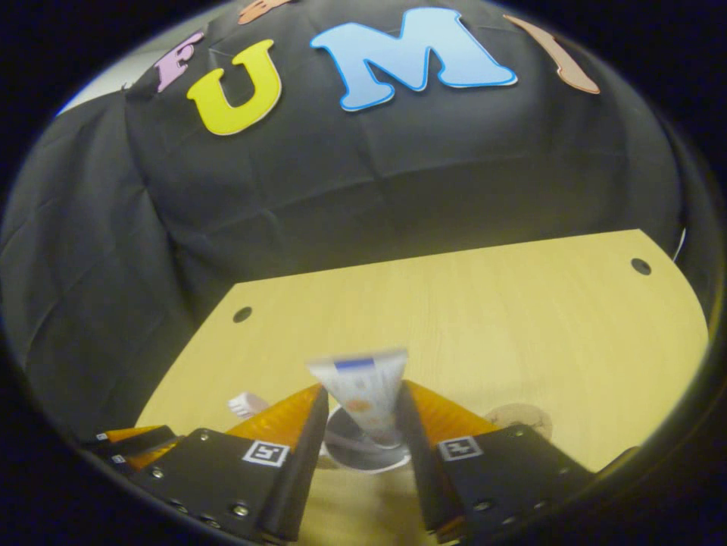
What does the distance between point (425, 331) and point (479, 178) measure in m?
0.343

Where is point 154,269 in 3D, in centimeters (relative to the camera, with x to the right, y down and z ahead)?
(-68.0, -3.6, 60.6)

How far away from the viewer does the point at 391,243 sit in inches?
22.40

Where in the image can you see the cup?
[359,451]

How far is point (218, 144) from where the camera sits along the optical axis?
0.499 m

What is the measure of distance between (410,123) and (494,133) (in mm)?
163

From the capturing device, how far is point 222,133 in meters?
0.481

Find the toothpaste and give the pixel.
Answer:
(362,391)

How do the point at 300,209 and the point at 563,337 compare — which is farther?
the point at 300,209

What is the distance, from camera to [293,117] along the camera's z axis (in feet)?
1.479

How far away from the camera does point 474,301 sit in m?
0.349

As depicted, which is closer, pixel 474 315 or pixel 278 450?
pixel 278 450

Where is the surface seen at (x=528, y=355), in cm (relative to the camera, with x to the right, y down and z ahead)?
(20.0, 10.4, 23.5)

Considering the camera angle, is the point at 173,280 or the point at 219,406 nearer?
the point at 219,406

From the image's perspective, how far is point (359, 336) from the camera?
1.169 ft

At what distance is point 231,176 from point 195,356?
0.518 meters

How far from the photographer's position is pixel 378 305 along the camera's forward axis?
0.411m

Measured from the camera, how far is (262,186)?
57.2 cm

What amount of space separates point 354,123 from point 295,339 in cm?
48.8
